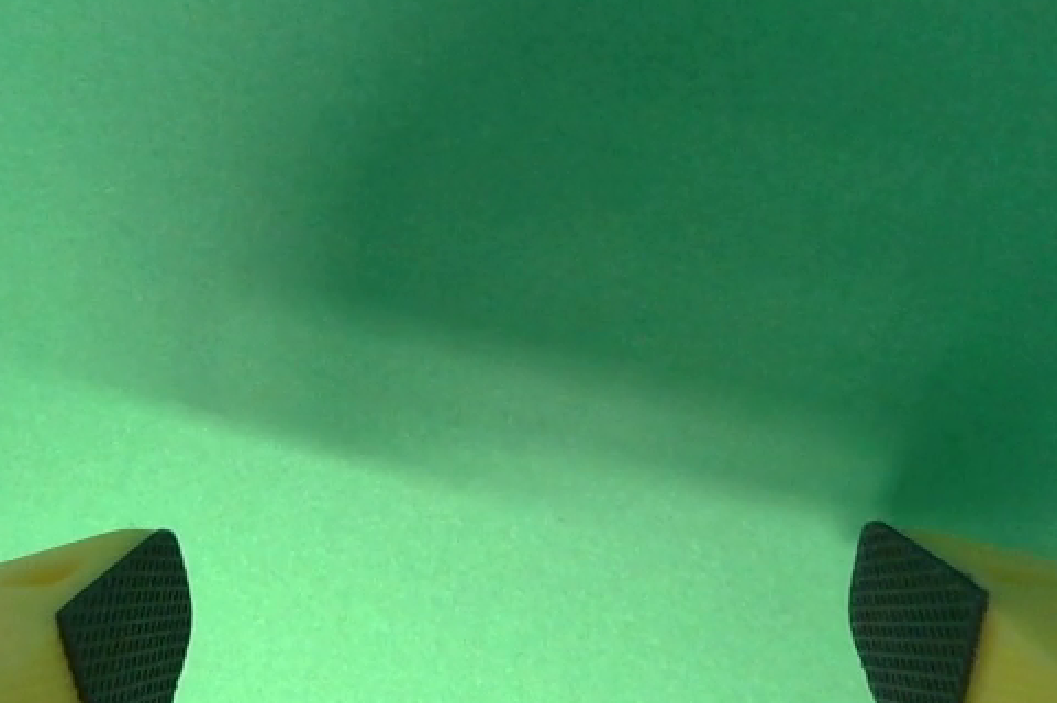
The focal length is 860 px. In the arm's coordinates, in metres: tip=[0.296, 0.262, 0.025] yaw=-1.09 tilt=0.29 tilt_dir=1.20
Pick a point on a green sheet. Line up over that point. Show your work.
Green sheet: pixel (506, 157)
Spot straight below the gripper: (544, 499)
Error right in the image ≈ -0.003 m
Error up in the image ≈ 0.043 m
Image right, in the arm's axes = (cos(yaw), sin(yaw)) = (cos(-1.09), sin(-1.09)) = (0.462, -0.887)
Image up, in the arm's axes = (-sin(yaw), cos(yaw)) = (0.887, 0.462)
Move = error right × image right + error up × image up = -0.003 × (0.462, -0.887) + 0.043 × (0.887, 0.462) = (0.037, 0.023) m
New position = tip + move = (0.296, 0.262) + (0.037, 0.023) = (0.333, 0.285) m
Length of the move = √(0.037² + 0.023²) = 0.044 m
Lined up before the move (within 0.02 m)? 0.044 ≥ 0.02, so no
